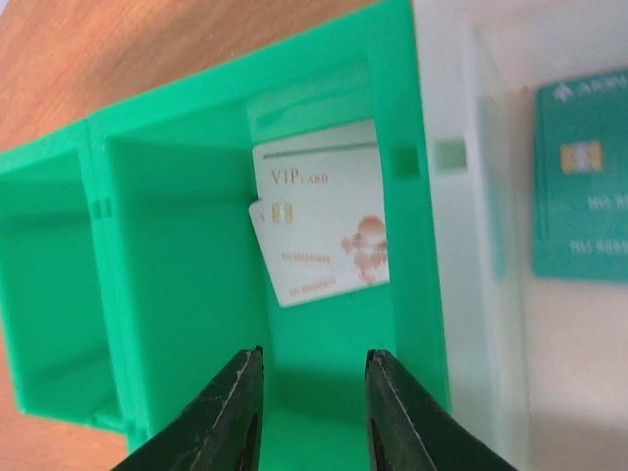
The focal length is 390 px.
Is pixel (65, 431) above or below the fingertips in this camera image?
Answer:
below
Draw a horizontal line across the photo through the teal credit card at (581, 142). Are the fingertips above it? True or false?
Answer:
false
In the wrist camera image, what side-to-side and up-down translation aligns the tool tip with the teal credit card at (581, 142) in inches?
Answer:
right by 3.4, up by 1.7
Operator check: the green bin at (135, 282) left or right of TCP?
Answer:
left
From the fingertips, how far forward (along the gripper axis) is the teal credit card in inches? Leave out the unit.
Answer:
2.1
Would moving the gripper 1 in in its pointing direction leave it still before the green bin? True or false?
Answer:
true
